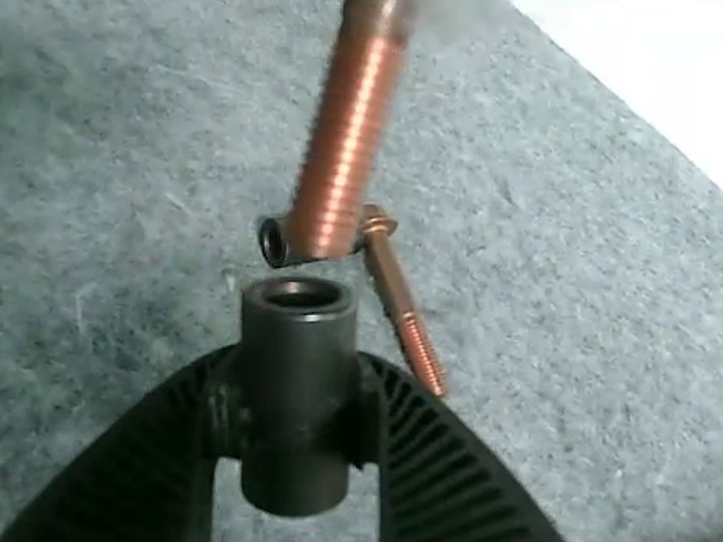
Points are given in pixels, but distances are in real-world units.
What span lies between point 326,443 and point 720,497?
22.8 centimetres

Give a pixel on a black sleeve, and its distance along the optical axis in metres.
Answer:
(296, 405), 0.112 metres

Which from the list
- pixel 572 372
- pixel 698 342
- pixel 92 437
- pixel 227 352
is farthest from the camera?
pixel 698 342

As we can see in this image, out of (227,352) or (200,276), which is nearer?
(227,352)

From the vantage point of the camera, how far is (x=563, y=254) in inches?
12.95

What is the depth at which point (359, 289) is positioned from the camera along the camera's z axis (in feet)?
0.844

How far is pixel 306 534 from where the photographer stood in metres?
0.196

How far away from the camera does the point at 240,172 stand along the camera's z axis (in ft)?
0.858

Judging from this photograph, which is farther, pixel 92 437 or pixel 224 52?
pixel 224 52

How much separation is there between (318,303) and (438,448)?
0.110ft

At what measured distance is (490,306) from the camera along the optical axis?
0.935 ft

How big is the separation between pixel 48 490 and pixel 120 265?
0.137 m

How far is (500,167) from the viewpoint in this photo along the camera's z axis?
346 millimetres

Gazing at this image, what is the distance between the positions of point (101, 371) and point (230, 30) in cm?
17.7

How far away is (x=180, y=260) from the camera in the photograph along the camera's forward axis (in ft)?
0.744

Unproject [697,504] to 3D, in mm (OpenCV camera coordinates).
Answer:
(125, 87, 275)

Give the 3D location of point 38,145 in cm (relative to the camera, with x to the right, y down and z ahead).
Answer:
(-10.5, -4.1, 22.6)

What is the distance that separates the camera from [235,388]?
11.5 centimetres
